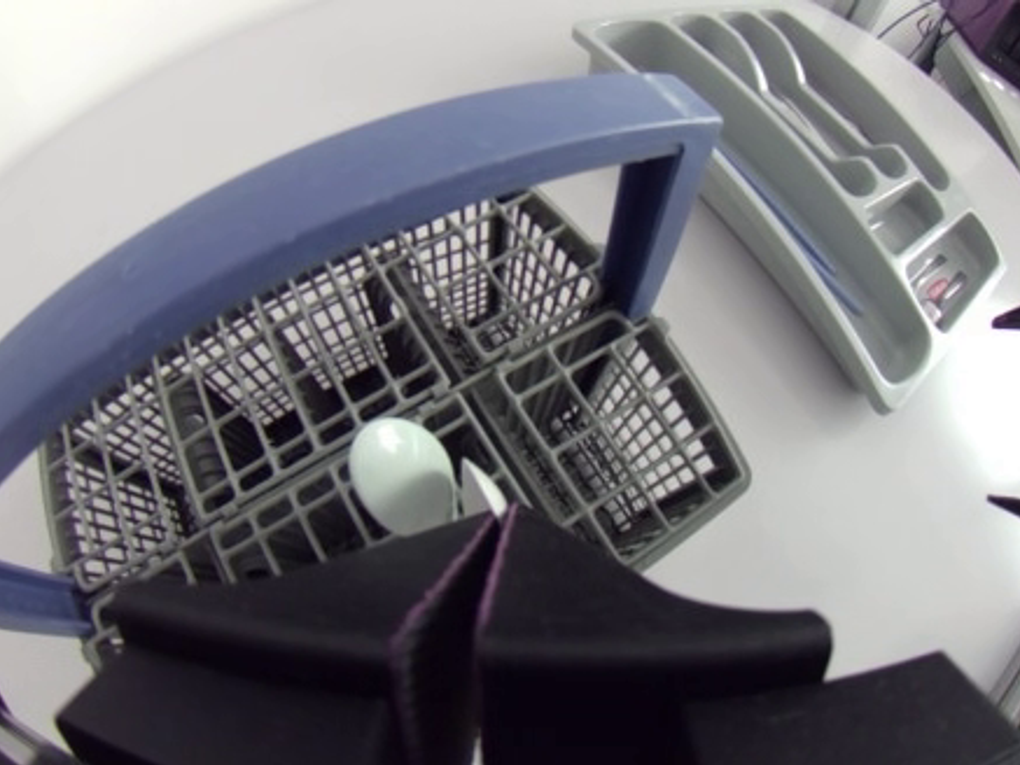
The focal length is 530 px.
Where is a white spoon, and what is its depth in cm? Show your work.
Position in the image: (402, 474)
Edge pixels: (360, 497), (448, 453)
Size in the image = sqrt((448 - 360)^2 + (497 - 453)^2) = 98 px
Real size ≈ 2.2 cm
Depth = focal length * real size / size in the image = 530 * 2.2 / 98 = 11.9 cm
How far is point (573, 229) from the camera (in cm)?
18.2
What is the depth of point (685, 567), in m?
0.26
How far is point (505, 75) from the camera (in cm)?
39.3
